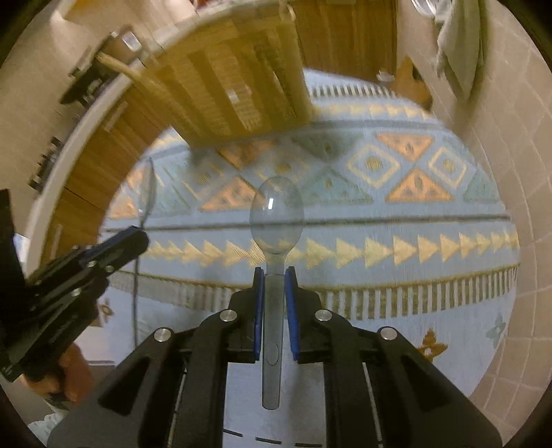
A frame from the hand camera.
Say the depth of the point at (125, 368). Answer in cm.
4.4 centimeters
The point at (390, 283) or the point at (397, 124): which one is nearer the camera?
the point at (390, 283)
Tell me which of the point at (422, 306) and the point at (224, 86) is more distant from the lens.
the point at (224, 86)
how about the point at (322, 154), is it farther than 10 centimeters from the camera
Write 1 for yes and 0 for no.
1
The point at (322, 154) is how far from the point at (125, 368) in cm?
24.8 centimeters
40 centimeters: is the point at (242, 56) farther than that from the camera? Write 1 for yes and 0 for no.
0
